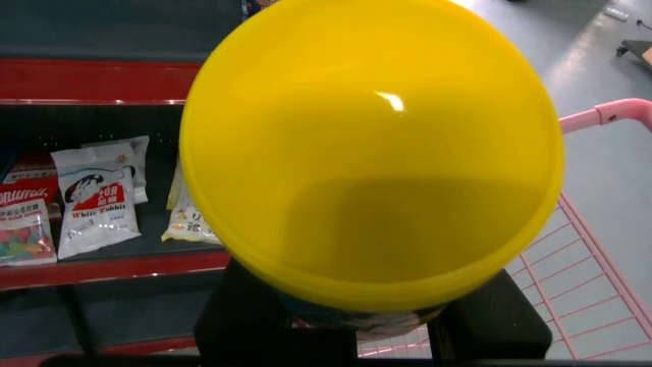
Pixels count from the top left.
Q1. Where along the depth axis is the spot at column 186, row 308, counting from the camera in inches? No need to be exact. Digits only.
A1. 35

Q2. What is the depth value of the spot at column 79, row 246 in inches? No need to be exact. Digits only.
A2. 23

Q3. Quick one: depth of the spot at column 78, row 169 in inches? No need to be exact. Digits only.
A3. 25

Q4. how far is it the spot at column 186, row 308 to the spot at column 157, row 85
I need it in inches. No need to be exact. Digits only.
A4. 30

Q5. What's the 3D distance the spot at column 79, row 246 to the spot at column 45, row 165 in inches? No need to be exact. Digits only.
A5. 8

